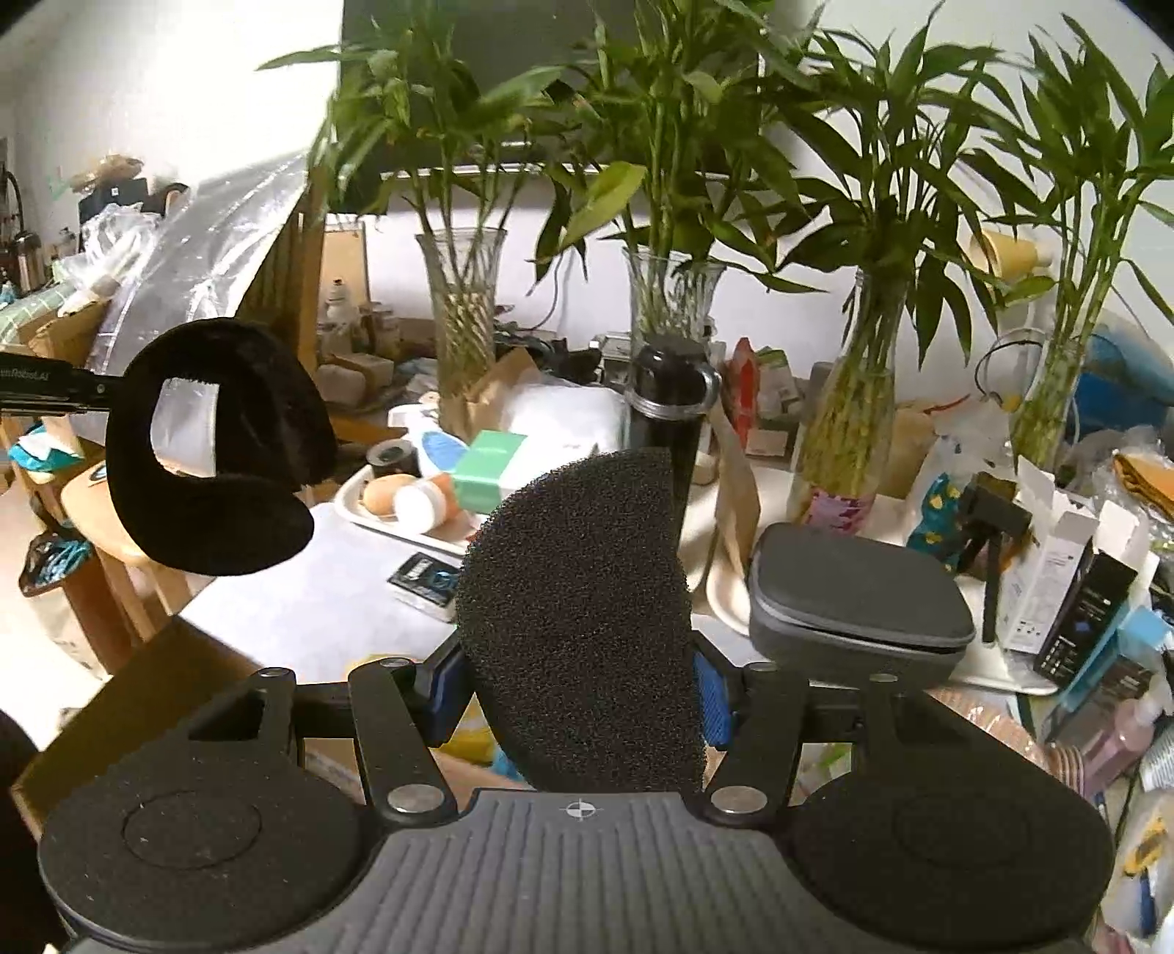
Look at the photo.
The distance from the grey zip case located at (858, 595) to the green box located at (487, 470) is 37.2 cm.
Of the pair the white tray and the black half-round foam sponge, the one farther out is the white tray.
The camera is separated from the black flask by 42.4 cm.
